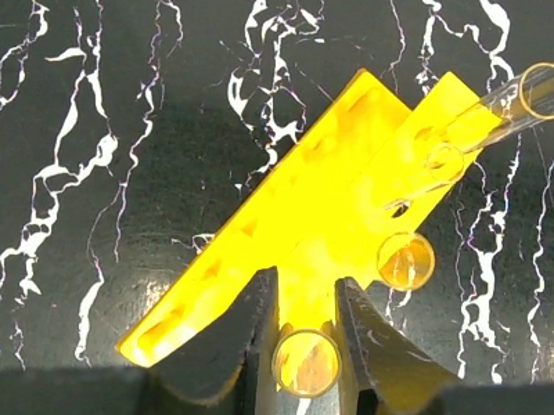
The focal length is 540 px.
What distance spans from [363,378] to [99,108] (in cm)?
30.6

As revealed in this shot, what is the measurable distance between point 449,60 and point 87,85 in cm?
23.5

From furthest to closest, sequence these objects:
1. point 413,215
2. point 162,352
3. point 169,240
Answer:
1. point 169,240
2. point 162,352
3. point 413,215

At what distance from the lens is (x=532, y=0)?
361 mm

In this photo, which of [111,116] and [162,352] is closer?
[162,352]

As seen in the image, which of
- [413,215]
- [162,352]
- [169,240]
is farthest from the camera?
[169,240]

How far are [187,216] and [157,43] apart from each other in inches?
4.41

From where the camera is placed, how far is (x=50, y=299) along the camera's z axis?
13.39 inches

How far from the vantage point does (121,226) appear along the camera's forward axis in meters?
0.344

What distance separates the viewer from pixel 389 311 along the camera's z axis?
13.61 inches

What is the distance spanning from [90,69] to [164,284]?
142 mm

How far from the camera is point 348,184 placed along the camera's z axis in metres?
0.261

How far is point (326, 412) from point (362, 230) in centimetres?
14.8

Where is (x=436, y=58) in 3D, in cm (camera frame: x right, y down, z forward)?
(10.8, -10.0, 35.7)

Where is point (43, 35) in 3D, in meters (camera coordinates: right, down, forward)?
(-0.145, -0.108, 0.350)

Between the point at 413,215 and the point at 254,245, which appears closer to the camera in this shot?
the point at 413,215

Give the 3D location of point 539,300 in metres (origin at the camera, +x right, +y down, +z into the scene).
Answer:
(0.177, 0.063, 0.349)

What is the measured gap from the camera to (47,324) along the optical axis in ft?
1.113

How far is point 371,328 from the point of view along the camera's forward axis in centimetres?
10.2

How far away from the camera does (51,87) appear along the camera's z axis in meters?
0.348

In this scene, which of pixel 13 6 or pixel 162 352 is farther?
pixel 13 6

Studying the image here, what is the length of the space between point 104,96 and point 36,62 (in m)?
0.046

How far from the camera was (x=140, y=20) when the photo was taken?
0.352m
